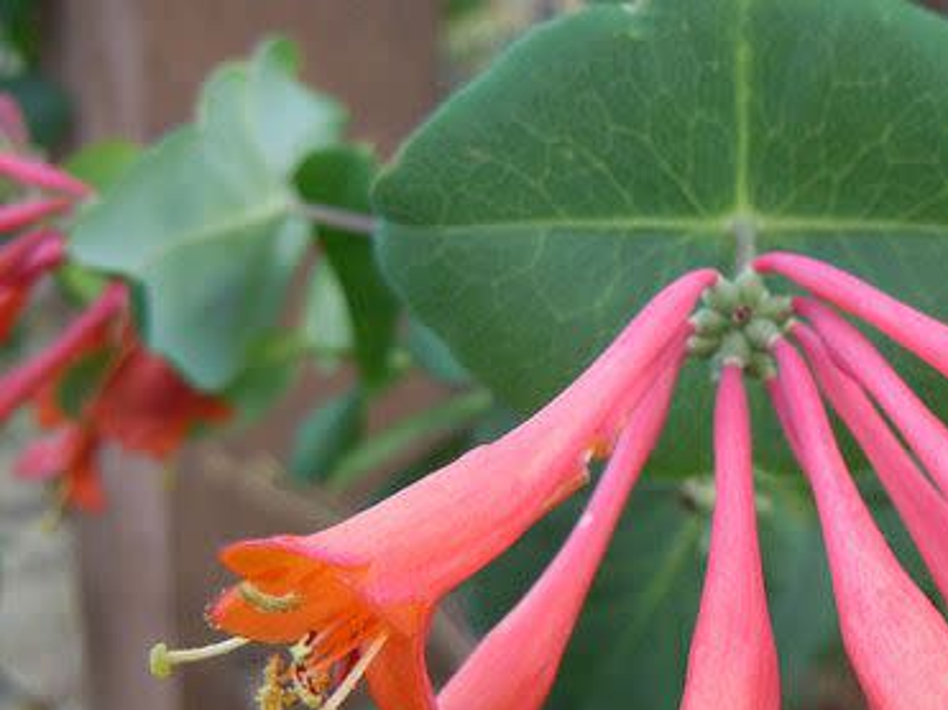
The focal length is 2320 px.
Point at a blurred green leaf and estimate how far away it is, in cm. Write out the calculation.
Pixel: (353, 251)
Opposite edges: (330, 149), (382, 379)
Span in pixels = sqrt((382 - 330)^2 + (379 - 149)^2) = 236 px
Physical span: about 2.4 cm
Distance = focal length * physical span / span in pixels = 2320 * 2.4 / 236 = 23.6 cm
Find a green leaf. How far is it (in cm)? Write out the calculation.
Pixel: (215, 215)
Opposite edges: (164, 353), (279, 44)
Span in pixels = sqrt((279 - 164)^2 + (353 - 44)^2) = 330 px
Physical span: about 3.5 cm
Distance = focal length * physical span / span in pixels = 2320 * 3.5 / 330 = 24.6 cm
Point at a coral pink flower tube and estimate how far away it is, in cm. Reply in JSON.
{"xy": [918, 683], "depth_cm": 17.7}
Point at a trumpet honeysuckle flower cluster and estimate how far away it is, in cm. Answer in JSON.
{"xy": [918, 662], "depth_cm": 17.8}
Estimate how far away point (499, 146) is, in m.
0.200
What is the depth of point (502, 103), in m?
0.199
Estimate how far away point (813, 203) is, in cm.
21.2
